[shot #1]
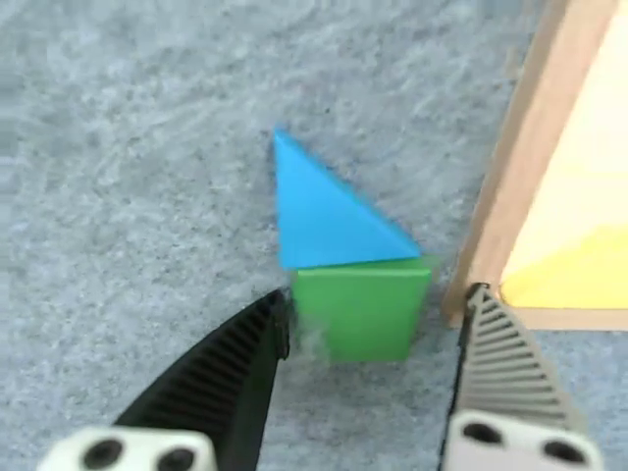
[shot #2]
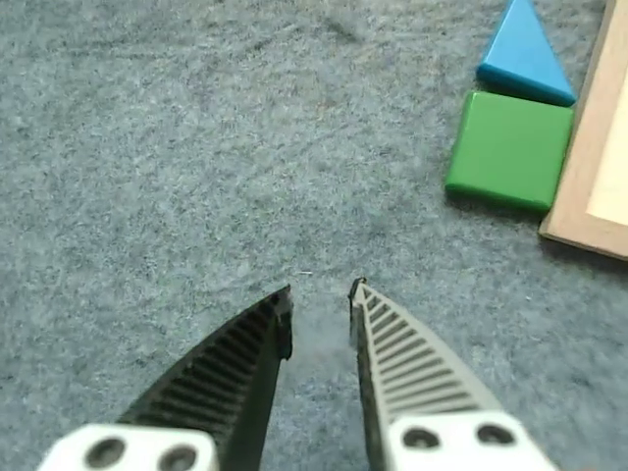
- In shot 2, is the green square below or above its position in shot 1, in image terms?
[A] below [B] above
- [B] above
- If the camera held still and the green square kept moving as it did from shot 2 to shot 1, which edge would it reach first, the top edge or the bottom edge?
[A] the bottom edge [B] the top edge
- [A] the bottom edge
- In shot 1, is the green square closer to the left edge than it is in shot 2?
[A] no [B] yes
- [B] yes
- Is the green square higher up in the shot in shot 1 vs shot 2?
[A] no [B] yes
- [A] no
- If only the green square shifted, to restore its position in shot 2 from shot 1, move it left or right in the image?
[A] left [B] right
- [B] right
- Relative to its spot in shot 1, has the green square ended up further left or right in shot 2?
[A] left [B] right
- [B] right
